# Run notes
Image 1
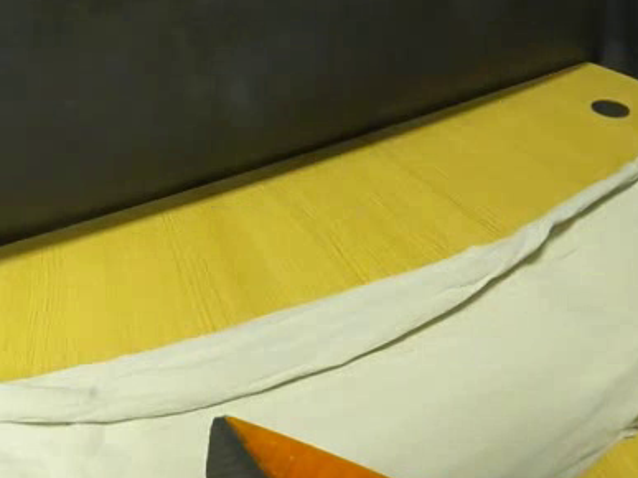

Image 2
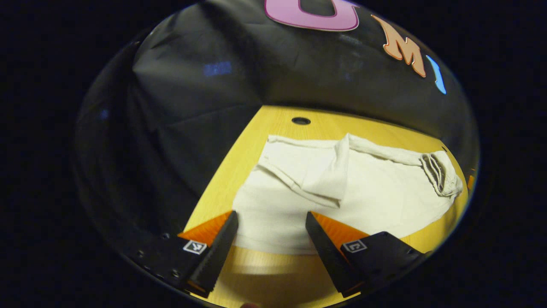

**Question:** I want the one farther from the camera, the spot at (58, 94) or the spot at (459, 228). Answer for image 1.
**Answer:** The spot at (459, 228), I'd say.

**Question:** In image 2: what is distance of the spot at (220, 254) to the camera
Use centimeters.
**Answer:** The spot at (220, 254) sits about 7.1 cm away.

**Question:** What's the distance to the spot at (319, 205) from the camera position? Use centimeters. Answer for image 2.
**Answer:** Maybe 16.4 cm.

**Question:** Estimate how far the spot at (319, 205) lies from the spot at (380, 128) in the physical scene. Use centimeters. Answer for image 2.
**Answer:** I'd say 46.0 cm.

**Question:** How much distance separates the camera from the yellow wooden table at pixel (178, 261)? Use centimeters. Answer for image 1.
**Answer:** Depth: 48.8 cm.

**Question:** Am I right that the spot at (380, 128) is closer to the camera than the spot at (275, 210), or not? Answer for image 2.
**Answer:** No.

